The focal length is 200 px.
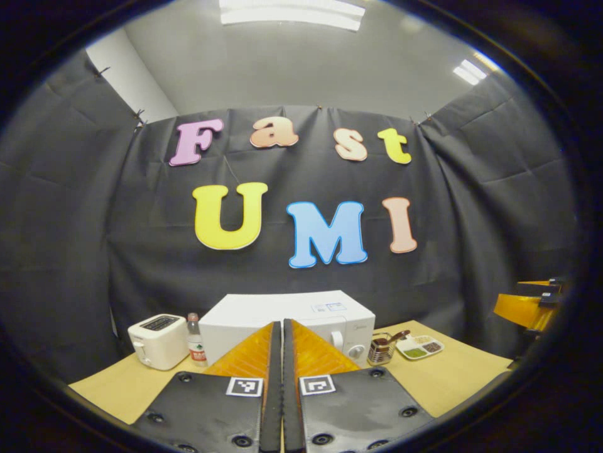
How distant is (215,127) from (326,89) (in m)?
1.712

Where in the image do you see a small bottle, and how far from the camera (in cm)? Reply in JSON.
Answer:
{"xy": [195, 340], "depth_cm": 47.4}

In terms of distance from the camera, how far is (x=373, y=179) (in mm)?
998

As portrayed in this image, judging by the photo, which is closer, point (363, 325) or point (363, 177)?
point (363, 325)

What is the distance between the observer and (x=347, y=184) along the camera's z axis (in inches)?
37.98

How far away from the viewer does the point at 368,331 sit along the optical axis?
1.419 feet

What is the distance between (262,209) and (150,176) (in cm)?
65.1

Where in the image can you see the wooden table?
[453, 377]

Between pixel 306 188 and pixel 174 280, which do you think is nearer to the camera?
pixel 174 280

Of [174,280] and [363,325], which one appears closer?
[363,325]

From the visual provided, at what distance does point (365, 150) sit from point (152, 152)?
48.53 inches

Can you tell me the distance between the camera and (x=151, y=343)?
361 mm

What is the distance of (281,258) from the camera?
83.1 cm

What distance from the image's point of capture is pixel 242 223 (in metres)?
0.833

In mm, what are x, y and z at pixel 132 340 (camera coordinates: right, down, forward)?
(-503, 400, 347)

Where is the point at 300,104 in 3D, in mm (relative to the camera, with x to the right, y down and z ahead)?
(43, -1772, 2130)

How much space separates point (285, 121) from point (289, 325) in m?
1.190

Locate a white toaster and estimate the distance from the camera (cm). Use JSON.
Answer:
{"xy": [157, 340], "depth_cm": 38.5}

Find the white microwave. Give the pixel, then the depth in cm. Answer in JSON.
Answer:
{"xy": [308, 310], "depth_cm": 49.6}

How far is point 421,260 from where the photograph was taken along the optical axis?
0.912m

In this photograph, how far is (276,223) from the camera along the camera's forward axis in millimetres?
862
